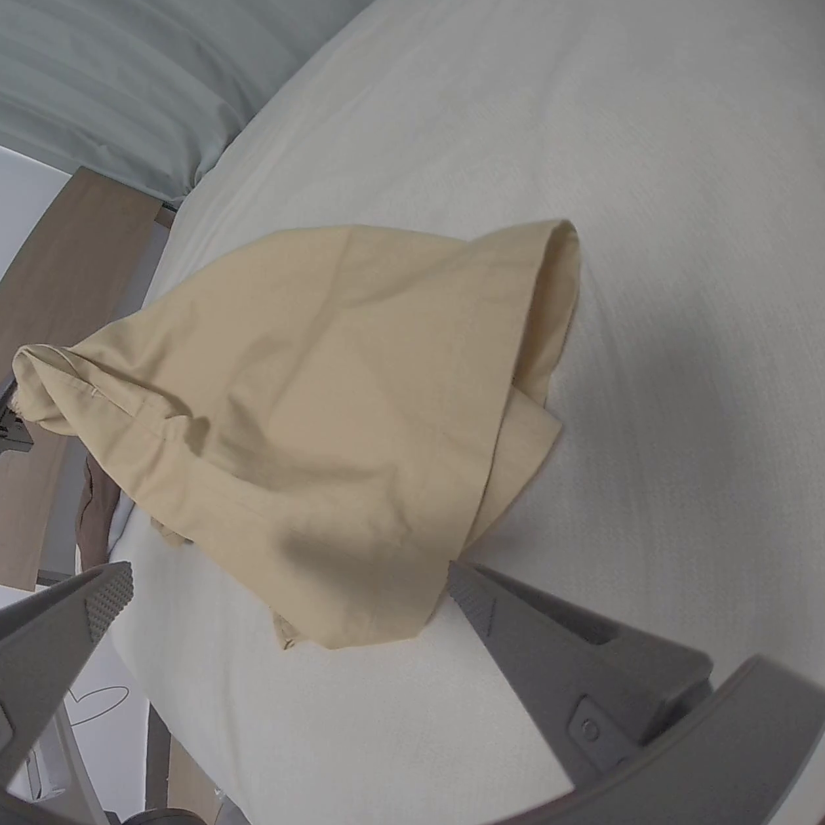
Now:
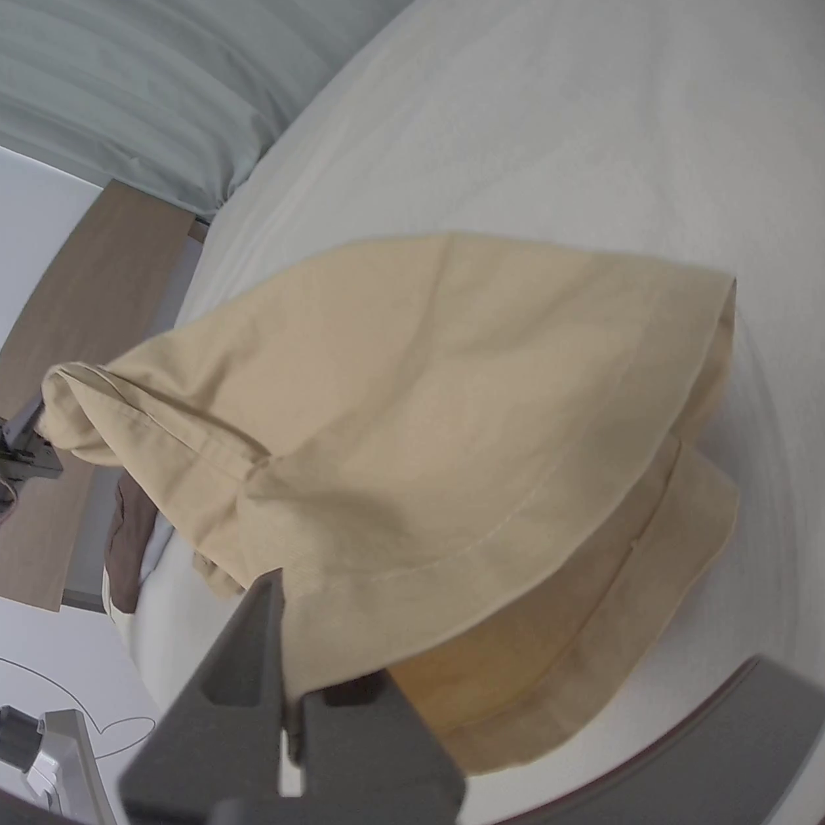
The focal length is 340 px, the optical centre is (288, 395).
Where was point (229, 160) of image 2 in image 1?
[196, 147]
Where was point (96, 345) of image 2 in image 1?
[65, 326]
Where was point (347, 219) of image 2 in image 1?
[290, 208]
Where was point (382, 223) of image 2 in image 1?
[315, 213]
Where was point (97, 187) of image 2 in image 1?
[66, 174]
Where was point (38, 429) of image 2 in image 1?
[10, 405]
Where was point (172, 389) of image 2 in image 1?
[121, 364]
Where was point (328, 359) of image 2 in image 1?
[248, 327]
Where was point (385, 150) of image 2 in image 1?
[327, 145]
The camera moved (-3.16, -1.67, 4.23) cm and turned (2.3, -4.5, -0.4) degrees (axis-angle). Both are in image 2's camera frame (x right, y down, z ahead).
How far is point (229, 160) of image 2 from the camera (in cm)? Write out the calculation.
Match in image 1: (196, 147)
Lens distortion: too large to triangulate
Depth by eye: about 110.2 cm
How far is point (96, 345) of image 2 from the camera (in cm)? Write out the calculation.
Match in image 1: (65, 326)
Lens distortion: too large to triangulate
Depth by eye: about 98.2 cm
